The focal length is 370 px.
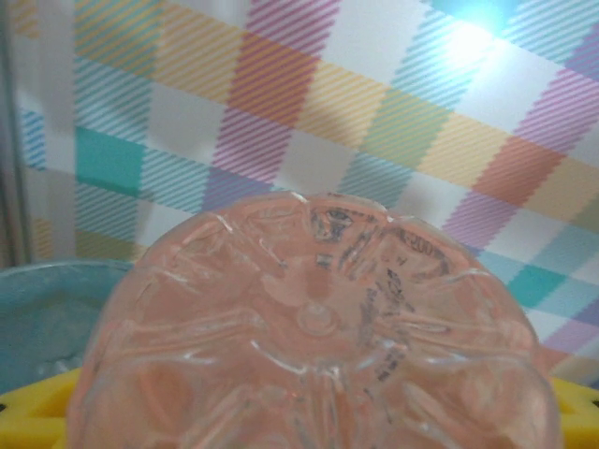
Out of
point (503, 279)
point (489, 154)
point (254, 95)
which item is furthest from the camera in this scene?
point (503, 279)

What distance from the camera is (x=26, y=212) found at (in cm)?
53.7

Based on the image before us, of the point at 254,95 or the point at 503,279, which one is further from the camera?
the point at 503,279

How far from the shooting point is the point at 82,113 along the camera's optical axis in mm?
451

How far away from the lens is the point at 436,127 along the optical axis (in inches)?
18.11

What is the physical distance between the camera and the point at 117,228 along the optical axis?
0.561 meters

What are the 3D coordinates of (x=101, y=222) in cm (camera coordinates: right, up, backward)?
(-29.2, 0.5, -55.3)

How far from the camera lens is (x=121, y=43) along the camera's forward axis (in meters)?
0.403

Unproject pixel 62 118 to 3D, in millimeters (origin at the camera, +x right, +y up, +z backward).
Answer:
(-290, 135, -455)

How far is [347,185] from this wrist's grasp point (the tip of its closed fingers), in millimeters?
435

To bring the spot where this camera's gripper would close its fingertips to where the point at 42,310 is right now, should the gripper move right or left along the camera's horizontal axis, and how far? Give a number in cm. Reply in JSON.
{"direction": "left", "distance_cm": 25.6}

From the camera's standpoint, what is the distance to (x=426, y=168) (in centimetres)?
49.5

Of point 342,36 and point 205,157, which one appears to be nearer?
point 342,36

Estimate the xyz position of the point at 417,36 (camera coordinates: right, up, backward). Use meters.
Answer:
(0.135, 0.207, -0.397)

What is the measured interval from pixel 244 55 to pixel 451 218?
14.42 inches

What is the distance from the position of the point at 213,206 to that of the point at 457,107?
34.8 cm

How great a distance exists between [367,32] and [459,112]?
0.151m

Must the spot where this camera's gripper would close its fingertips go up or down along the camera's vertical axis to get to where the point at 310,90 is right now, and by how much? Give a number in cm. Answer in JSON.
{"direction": "up", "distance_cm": 19.5}

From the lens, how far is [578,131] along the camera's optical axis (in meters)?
0.461

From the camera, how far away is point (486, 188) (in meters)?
0.512

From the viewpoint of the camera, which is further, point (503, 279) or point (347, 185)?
point (503, 279)

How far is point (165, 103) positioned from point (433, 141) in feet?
1.115

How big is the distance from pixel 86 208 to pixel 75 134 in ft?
0.387

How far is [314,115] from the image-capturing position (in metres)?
0.452

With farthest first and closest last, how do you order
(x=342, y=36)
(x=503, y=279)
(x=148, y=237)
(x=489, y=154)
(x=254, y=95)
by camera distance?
(x=503, y=279) > (x=148, y=237) > (x=489, y=154) > (x=254, y=95) > (x=342, y=36)

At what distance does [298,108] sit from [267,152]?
0.232 ft

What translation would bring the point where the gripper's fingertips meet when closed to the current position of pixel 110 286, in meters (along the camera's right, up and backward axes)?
(-0.197, -0.030, -0.298)
